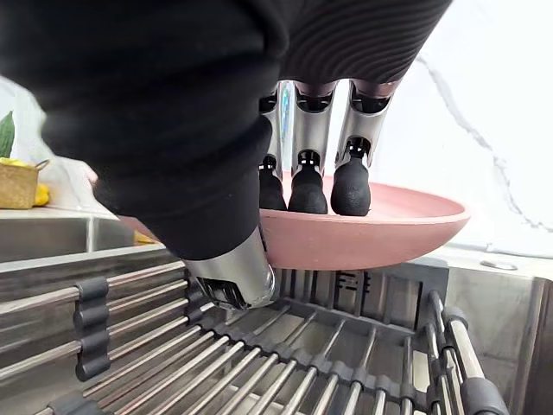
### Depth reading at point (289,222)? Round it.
9cm

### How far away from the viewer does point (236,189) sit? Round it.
6cm

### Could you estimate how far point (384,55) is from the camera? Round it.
7cm

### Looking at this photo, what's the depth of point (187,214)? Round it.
6cm

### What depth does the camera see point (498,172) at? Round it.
36cm

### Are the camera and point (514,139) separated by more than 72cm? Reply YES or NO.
NO

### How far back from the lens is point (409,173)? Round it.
40cm

